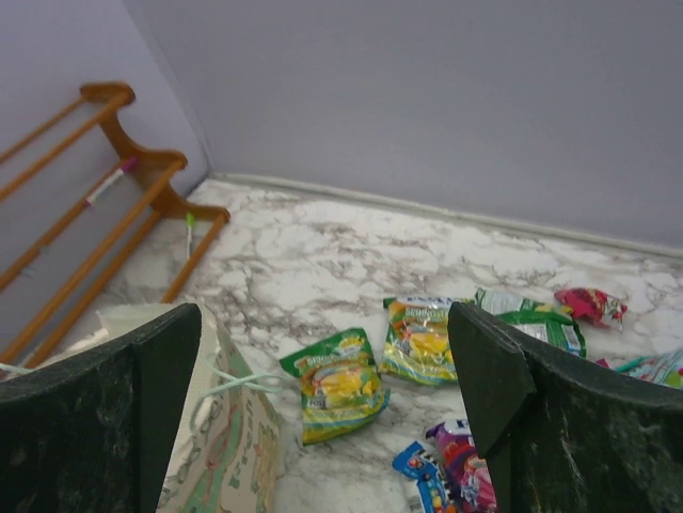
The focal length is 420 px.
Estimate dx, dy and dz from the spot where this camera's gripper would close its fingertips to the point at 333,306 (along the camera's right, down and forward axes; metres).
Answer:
(-0.010, 0.060, 0.541)

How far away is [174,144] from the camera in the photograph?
0.944 meters

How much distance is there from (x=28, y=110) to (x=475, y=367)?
82.7cm

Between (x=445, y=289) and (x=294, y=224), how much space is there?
1.096 ft

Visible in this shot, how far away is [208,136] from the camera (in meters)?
0.971

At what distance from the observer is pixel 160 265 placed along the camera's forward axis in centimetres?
82.3

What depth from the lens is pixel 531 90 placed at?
0.593 m

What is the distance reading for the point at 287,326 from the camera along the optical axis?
67.7 cm

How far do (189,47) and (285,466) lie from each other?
75.7 cm

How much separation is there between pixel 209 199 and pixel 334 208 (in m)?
0.304

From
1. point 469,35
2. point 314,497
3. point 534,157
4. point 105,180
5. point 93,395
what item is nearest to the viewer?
point 93,395

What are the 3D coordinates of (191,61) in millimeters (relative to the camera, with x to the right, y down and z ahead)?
(-302, -391, 828)

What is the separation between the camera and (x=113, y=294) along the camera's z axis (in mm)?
785

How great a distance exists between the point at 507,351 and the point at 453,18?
597mm

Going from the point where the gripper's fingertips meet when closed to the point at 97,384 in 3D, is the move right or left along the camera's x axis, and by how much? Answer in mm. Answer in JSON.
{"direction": "left", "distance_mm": 43}

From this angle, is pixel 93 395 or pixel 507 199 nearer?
pixel 93 395

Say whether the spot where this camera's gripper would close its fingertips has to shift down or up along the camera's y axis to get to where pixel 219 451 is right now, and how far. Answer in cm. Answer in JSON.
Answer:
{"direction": "down", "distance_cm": 13.7}

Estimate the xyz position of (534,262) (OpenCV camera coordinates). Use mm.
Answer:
(313, 6, 686)

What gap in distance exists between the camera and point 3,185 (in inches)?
26.15

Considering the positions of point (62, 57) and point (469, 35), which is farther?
point (62, 57)

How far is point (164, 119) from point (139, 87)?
0.276 feet

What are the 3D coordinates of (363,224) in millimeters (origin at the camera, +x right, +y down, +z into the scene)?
(38, -65, 814)

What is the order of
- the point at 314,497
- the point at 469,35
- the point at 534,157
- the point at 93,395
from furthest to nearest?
the point at 534,157
the point at 469,35
the point at 314,497
the point at 93,395

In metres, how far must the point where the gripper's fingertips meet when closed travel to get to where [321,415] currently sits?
0.411

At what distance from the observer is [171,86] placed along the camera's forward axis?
90.0 cm

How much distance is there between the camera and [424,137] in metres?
0.725

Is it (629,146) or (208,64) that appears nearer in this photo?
(629,146)
